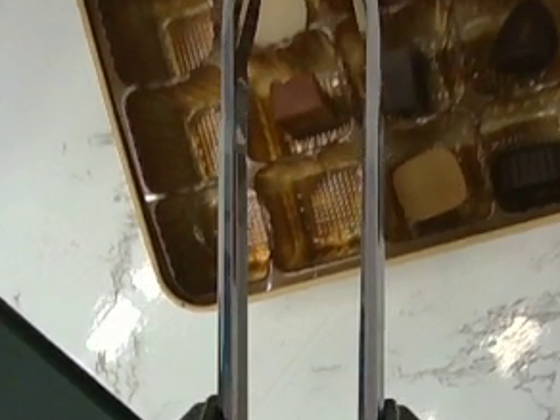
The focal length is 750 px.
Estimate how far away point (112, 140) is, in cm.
34.8
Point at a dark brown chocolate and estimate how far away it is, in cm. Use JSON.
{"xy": [524, 46], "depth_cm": 28.5}
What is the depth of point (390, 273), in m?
0.333
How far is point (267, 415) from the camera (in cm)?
35.2
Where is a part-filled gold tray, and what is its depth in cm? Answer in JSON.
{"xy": [497, 89], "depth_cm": 29.3}
